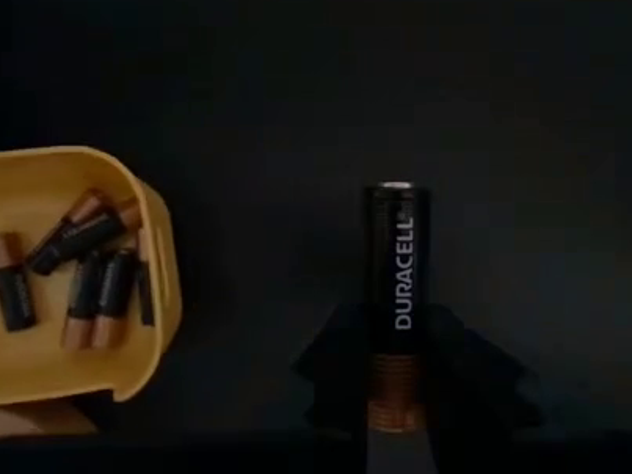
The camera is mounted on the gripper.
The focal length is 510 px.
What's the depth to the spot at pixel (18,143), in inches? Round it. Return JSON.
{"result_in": 11}
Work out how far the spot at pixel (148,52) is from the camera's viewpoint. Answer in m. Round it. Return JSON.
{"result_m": 0.27}
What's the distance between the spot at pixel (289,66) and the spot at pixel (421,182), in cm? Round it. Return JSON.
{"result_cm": 9}
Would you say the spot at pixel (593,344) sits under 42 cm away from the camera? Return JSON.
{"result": true}
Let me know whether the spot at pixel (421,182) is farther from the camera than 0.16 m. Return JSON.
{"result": true}
